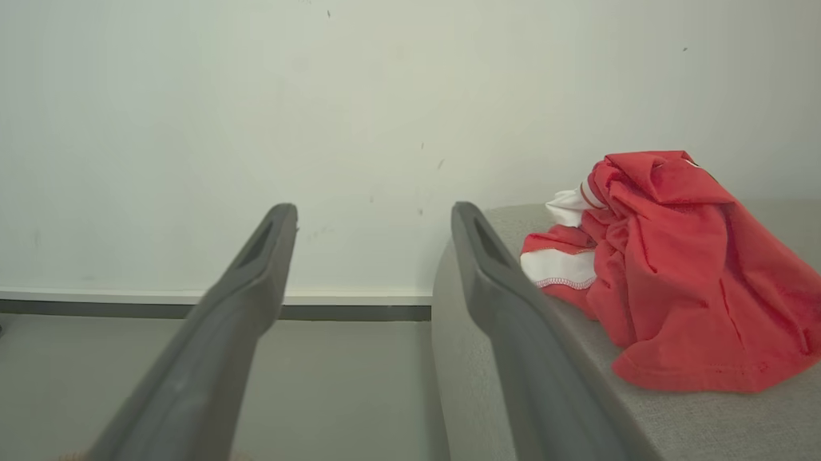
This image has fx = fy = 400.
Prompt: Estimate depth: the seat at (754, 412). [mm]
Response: 239 millimetres

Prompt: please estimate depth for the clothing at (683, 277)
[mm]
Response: 247 millimetres

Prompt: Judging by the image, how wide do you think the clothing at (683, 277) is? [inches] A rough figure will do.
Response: 5 inches

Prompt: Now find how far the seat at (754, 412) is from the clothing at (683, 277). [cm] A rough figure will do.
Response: 10 centimetres

